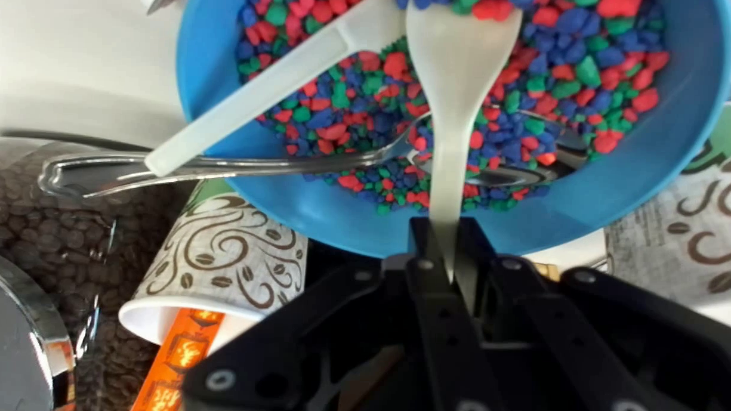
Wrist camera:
| the spot at [413, 173] behind the spot at [284, 345] (depth) | 12.9 centimetres |
| depth at the spot at [67, 391] | 20.0 centimetres |
| camera depth of the spot at [489, 228] | 22.2 centimetres |
| depth to the spot at [614, 292] | 11.3 centimetres |
| the spot at [607, 384] vs the spot at [150, 347] closest | The spot at [607, 384] |
| the spot at [150, 347] to the spot at [413, 173] straight line | 17.2 centimetres |
